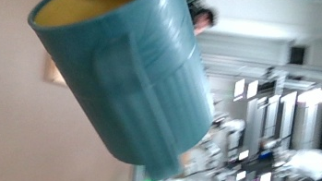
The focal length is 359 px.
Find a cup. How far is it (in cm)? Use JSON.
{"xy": [127, 71], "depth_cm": 16.9}
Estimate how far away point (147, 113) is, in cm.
18.5
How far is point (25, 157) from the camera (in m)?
0.622
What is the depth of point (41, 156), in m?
0.690
